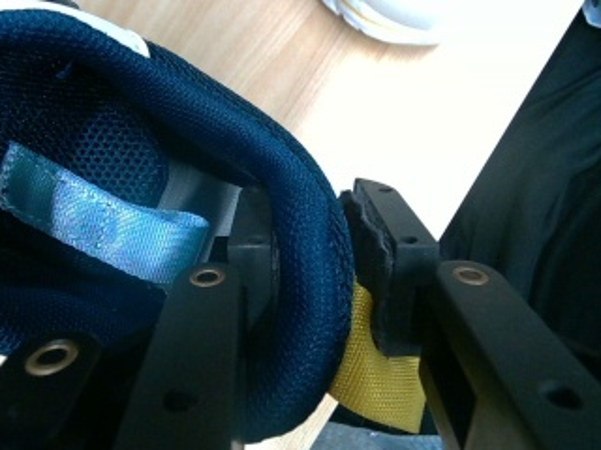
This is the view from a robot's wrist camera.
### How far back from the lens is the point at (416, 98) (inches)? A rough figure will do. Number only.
9

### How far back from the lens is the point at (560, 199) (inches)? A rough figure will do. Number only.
11

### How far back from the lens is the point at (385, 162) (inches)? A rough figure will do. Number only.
9

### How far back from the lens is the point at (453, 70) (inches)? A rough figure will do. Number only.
9

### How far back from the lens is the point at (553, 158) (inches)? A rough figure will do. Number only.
11

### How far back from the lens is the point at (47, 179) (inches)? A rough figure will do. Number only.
5

